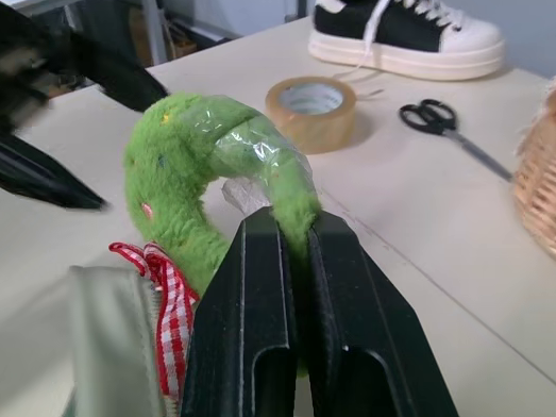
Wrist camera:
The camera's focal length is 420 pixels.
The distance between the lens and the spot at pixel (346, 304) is 6.4 centimetres.
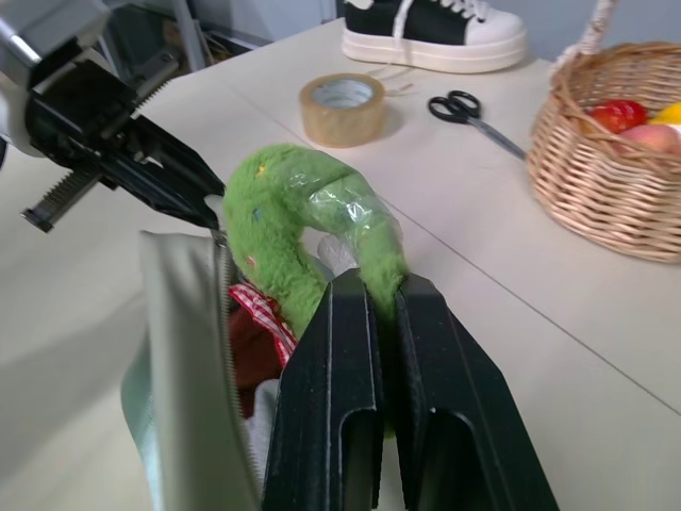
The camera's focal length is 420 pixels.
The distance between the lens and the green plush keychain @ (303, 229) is 11.0 centimetres.
